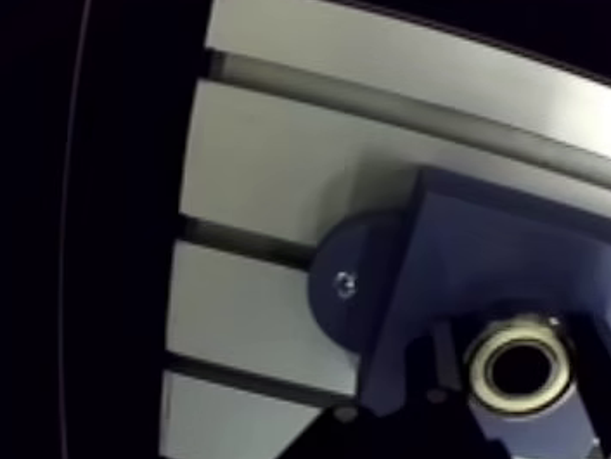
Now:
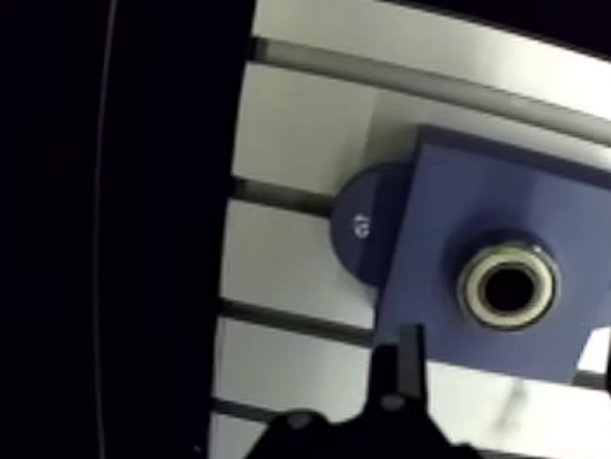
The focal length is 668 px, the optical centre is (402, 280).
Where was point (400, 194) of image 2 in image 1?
[391, 249]
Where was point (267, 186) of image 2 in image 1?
[226, 229]
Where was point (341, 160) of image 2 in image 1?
[320, 202]
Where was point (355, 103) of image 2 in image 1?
[339, 136]
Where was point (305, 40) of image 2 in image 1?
[282, 54]
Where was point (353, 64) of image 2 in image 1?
[340, 86]
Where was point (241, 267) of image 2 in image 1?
[193, 319]
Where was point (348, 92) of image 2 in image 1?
[332, 121]
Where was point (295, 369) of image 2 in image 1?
[258, 432]
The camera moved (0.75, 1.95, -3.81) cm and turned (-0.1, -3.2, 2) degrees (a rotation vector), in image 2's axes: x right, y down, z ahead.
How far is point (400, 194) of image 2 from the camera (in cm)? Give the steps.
Same point in image 1: (391, 249)
Lens distortion: small
With the camera's turn undone = (391, 249) rotated by (0.1, 3.2, -2) degrees = (427, 248)
Parallax in y = 248 - 194 = 54 px
Pixels from centre = 248 - 280 = -32 px
Depth = (focal length * move down - pixels from centre * move ahead) / parallax = (668 * 1.95 - (-32) * (-3.81)) / 54 = (1302.6 - 121.92) / 54 = 1180.68 / 54 = 21.9 cm
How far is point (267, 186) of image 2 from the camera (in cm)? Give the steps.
Same point in image 1: (226, 229)
Lens distortion: small
With the camera's turn undone = (226, 229) rotated by (0.1, 3.2, -2) degrees = (264, 234)
Parallax in y = 234 - 186 = 48 px
Pixels from centre = 234 - 280 = -46 px
Depth = (focal length * move down - pixels from centre * move ahead) / parallax = (668 * 1.95 - (-46) * (-3.81)) / 48 = (1302.6 - 175.26) / 48 = 1127.34 / 48 = 23.5 cm
